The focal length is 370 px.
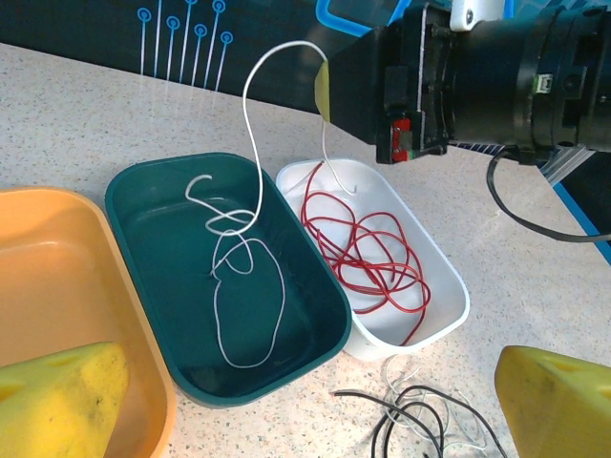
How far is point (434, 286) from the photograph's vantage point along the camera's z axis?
1.456 ft

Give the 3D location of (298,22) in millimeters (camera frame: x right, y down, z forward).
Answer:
(-10, -297, 532)

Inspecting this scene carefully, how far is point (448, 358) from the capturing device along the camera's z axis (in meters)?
0.428

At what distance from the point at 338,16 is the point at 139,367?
1.691 ft

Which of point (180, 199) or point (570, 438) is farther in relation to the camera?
point (180, 199)

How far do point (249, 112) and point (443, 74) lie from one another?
457 mm

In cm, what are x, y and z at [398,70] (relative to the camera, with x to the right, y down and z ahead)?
(4.0, -6.9, 16.0)

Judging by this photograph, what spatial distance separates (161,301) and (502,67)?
12.57 inches

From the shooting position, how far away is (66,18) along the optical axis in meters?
0.480

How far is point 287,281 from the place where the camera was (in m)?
0.401

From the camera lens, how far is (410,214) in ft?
1.508

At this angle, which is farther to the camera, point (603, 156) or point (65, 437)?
point (603, 156)

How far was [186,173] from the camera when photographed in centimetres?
39.4

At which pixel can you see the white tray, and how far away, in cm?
[449,287], 42.8 cm

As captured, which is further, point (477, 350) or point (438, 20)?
point (477, 350)

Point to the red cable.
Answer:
(361, 261)

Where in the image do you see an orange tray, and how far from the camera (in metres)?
(57, 277), 0.327 metres

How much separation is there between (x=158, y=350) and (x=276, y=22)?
1.537ft

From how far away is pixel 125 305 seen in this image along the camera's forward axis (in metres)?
0.293

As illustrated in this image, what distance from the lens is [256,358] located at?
34.4 cm
